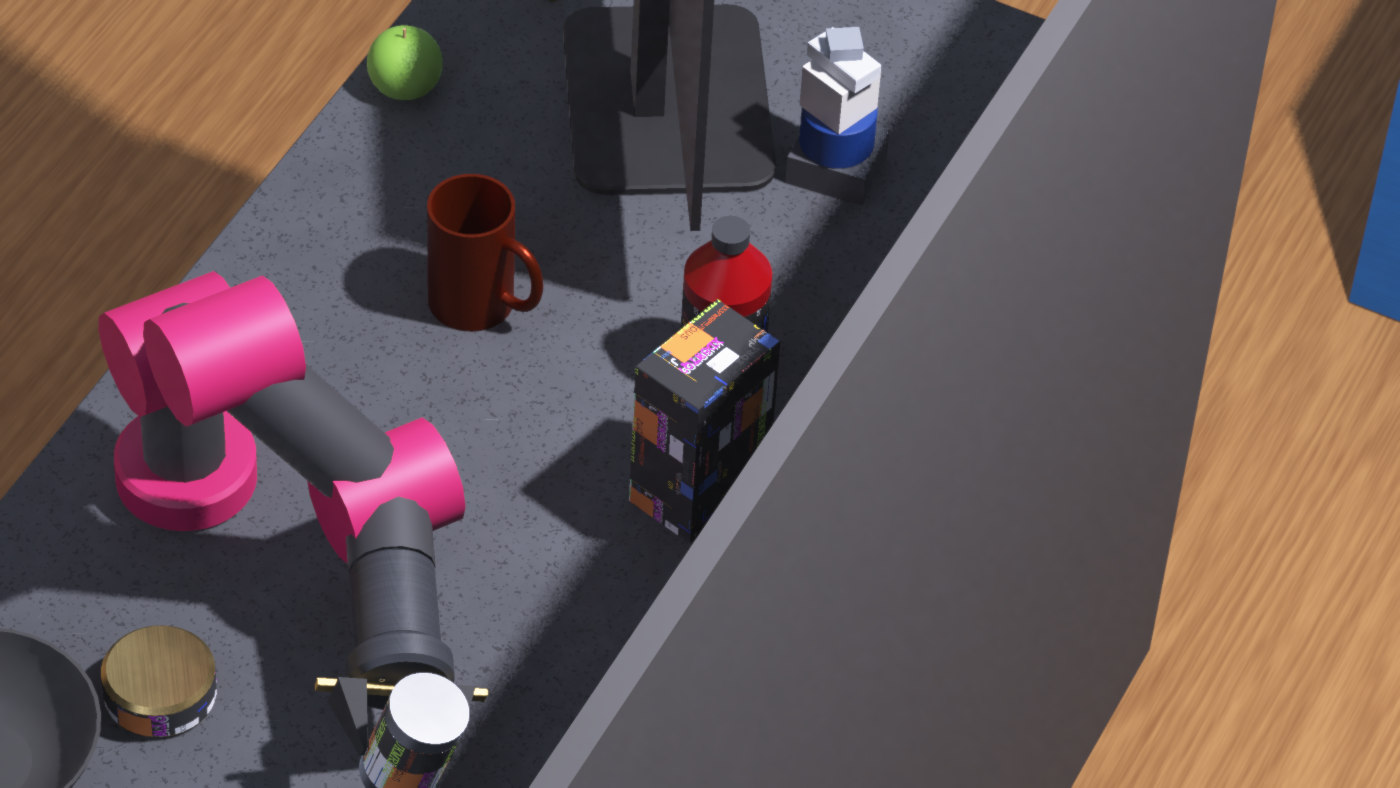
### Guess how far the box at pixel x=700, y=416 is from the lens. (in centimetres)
326 centimetres

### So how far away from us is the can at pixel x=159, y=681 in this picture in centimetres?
321 centimetres

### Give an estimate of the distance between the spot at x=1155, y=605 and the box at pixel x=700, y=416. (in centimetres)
111 centimetres

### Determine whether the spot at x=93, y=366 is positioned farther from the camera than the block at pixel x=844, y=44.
yes

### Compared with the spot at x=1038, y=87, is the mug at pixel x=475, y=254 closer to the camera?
no

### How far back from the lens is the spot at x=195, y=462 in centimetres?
333 centimetres

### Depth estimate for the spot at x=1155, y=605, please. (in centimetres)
425 centimetres

